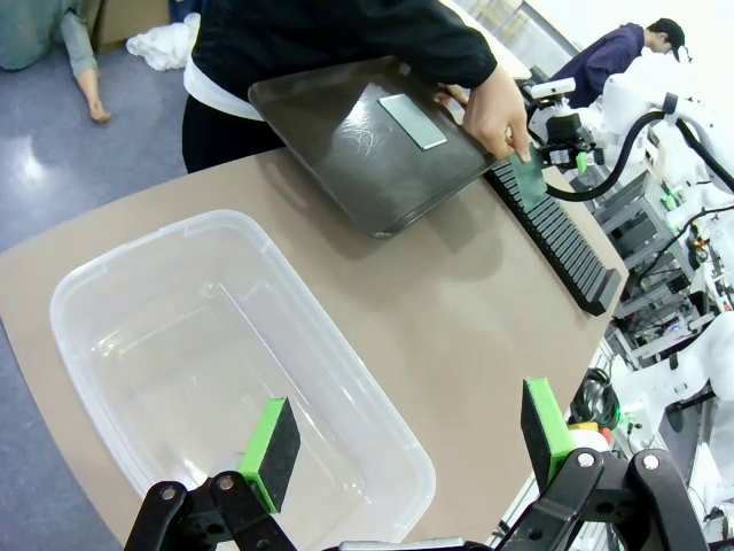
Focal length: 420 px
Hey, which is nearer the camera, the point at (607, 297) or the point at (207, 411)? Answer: the point at (207, 411)
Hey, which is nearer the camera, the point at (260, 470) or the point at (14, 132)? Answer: the point at (260, 470)
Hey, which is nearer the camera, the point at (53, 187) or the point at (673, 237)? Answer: the point at (53, 187)
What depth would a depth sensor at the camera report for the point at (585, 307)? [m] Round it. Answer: approximately 0.96 m
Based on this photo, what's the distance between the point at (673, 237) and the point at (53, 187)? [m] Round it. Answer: approximately 3.63 m
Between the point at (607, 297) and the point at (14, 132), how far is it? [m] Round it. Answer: approximately 1.95 m
